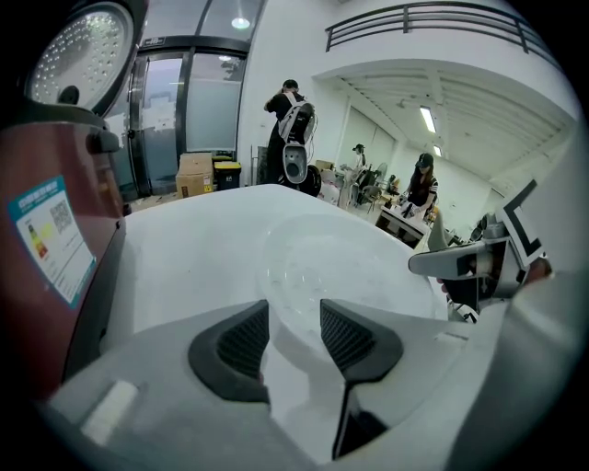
| the tray at (340, 268) z distance from camera | 0.16 m |
| camera depth of the point at (237, 233) | 0.25 m |
| depth to the point at (376, 180) | 3.96 m |
| the point at (367, 132) depth from viewpoint | 3.17 m |
| further back: the point at (365, 216) or the point at (359, 200) | the point at (359, 200) |
| distance camera to the point at (227, 113) | 1.77 m |
